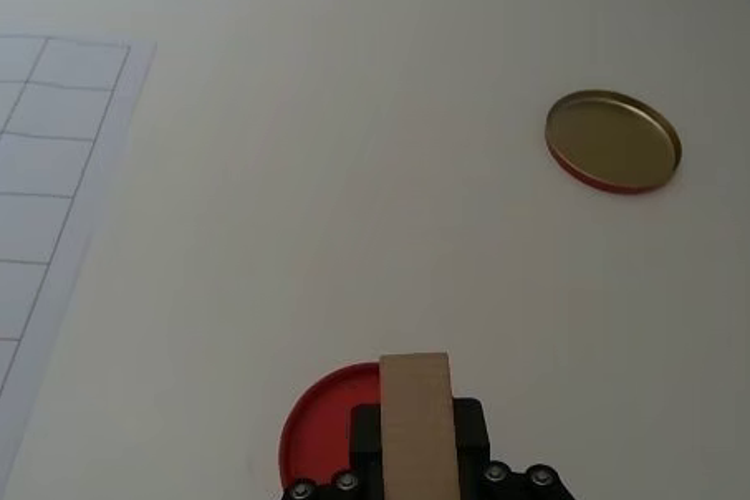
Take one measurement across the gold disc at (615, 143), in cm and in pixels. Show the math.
True size ≈ 6.9 cm
Endpoints: (547, 116), (677, 168)
Size in the image = sqrt((677 - 547)^2 + (168 - 116)^2) = 140 px
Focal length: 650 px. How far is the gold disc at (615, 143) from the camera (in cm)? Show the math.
Depth = focal length * true size / size in the image = 650 * 6.9 / 140 = 32.0 cm
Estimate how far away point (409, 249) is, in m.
0.282
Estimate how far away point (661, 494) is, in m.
0.245
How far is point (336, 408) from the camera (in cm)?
23.8
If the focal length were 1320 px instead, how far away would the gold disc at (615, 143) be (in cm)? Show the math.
Depth = focal length * true size / size in the image = 1320 * 6.9 / 140 = 65.1 cm
